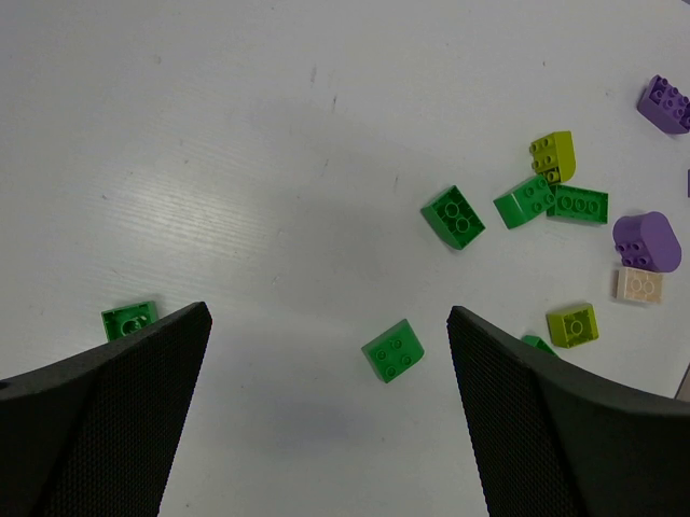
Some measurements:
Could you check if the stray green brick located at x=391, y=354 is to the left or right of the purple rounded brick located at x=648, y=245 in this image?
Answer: left
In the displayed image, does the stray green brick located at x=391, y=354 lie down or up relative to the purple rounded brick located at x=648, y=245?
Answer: down
